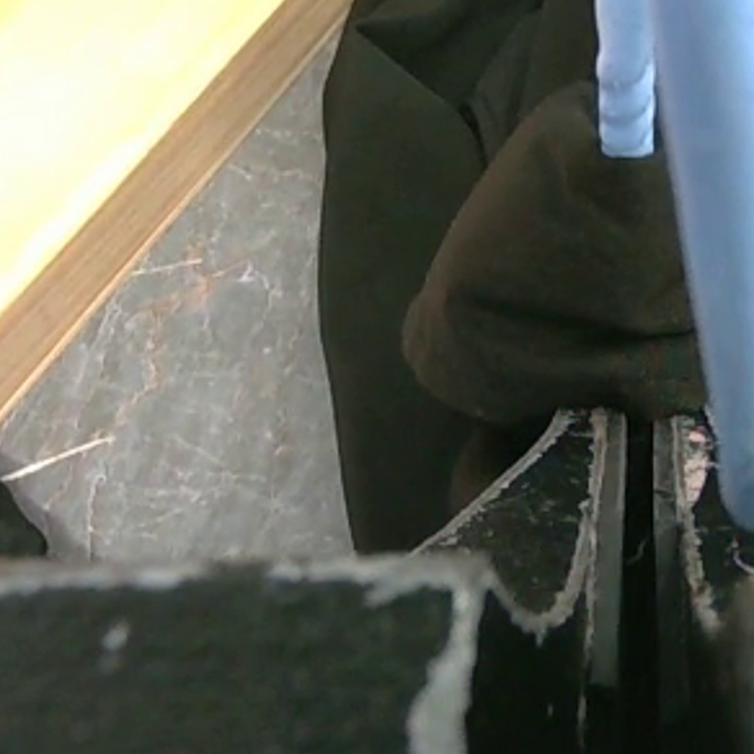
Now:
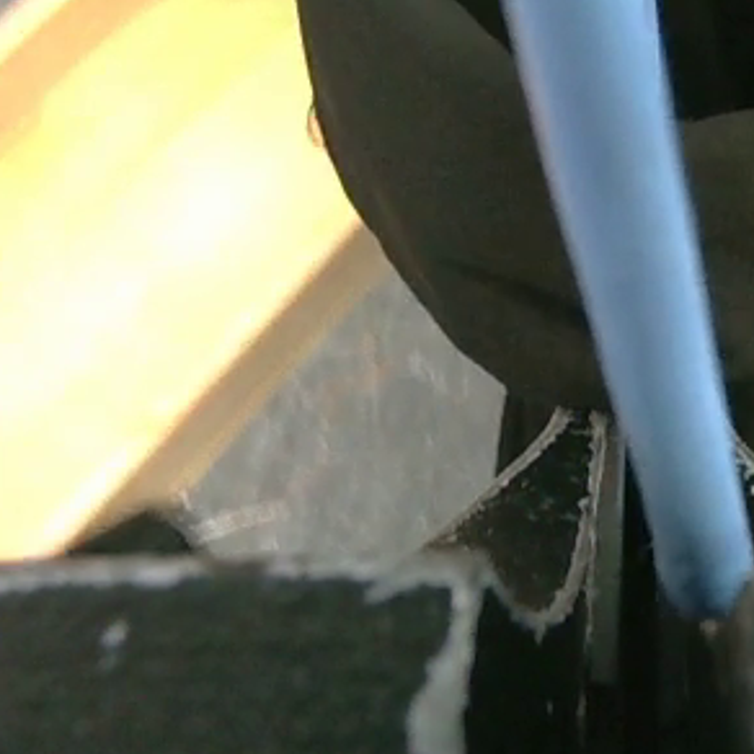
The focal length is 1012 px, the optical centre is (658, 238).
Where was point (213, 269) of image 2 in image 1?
[10, 195]
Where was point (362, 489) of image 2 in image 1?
[197, 407]
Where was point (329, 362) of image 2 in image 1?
[151, 282]
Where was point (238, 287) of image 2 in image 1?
[42, 212]
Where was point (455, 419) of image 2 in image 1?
[296, 326]
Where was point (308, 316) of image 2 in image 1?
[123, 229]
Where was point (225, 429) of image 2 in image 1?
[36, 359]
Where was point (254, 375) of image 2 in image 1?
[65, 295]
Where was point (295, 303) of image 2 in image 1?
[107, 211]
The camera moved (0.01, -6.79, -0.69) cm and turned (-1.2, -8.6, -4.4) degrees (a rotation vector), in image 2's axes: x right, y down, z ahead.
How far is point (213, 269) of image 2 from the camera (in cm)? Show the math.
Same point in image 1: (10, 195)
Lens distortion: too large to triangulate
Depth by eye ≈ 52.6 cm
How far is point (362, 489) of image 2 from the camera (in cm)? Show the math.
Same point in image 1: (197, 407)
Lens distortion: small
Without the rotation = (197, 407) rotated by (1.2, 8.6, 4.4) degrees = (361, 349)
Shift in y = 349 - 489 = -140 px
Pixels from centre = 349 - 238 = 111 px
Depth = (focal length · move down - pixels from centre · move ahead) / shift = (1012 · (-6.79) - 111 · (-0.69)) / (-140) = (-6871.48 - (-76.59)) / (-140) = -6794.89 / (-140) = 48.5 cm
